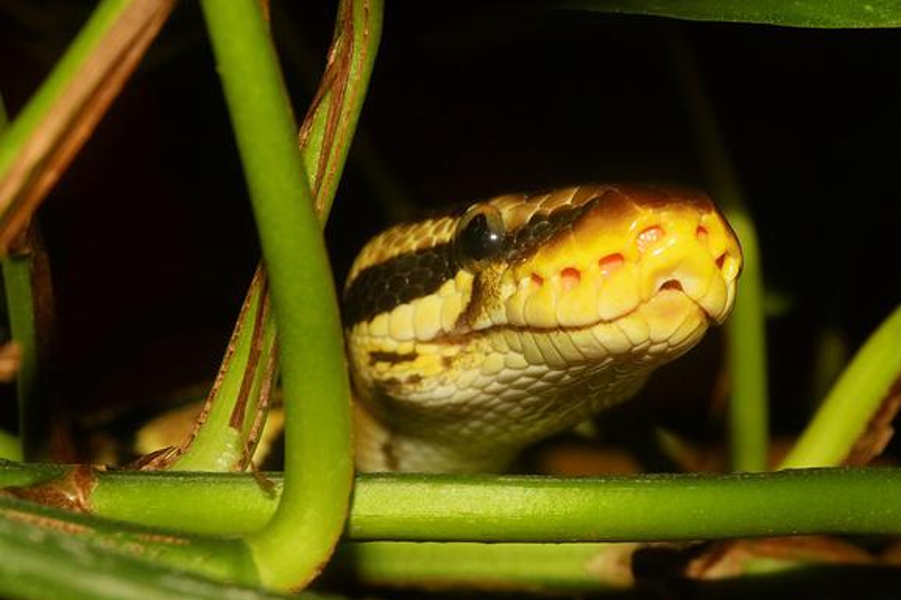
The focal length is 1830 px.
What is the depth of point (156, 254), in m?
0.26
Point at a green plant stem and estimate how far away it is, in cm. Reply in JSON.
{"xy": [585, 504], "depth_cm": 15.1}
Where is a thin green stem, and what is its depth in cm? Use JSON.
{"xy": [747, 285], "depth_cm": 20.8}
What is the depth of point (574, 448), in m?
0.25
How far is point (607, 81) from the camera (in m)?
0.27
